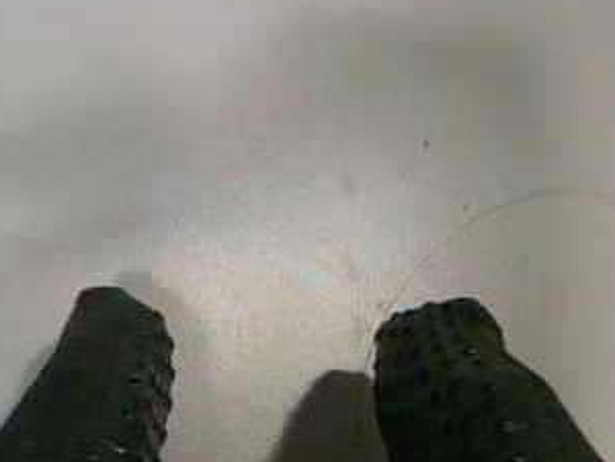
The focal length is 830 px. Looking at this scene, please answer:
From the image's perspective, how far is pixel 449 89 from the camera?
0.425 ft

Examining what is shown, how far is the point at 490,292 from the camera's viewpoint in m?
0.12

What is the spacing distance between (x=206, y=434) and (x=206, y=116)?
4.5 cm

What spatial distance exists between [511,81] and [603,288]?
3.4 cm

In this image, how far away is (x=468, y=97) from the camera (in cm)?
13.0

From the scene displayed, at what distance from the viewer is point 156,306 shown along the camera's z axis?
4.17 inches

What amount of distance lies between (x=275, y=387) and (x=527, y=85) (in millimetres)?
65

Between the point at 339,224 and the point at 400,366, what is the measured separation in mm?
29

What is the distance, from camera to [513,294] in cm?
12.3

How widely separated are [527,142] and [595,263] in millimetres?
21

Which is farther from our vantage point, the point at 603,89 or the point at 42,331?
the point at 603,89

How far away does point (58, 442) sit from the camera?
7.0 cm

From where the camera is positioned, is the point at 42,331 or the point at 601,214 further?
the point at 601,214

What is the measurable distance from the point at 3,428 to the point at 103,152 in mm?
44

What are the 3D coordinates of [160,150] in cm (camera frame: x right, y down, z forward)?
(-2.0, -1.1, 11.3)

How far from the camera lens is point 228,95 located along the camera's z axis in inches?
4.65

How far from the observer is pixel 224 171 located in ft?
0.38

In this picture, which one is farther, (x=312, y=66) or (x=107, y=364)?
(x=312, y=66)

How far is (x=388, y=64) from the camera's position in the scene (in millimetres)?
128

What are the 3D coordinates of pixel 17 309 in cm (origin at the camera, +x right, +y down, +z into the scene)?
(-3.6, 1.0, 9.9)

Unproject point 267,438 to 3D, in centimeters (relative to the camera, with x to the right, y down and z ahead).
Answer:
(-0.5, 2.5, 9.8)
